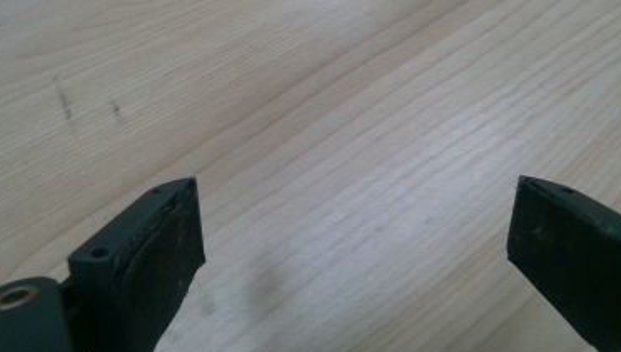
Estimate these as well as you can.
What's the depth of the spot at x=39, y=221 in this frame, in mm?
149 mm from the camera.
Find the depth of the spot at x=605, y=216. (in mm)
Depth: 69 mm.
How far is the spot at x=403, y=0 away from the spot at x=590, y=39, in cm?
roughly 8.5 cm
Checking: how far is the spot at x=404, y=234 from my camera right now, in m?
0.132 m from the camera.
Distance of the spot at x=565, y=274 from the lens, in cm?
7.5 cm or so.
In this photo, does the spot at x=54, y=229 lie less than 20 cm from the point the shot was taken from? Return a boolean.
True
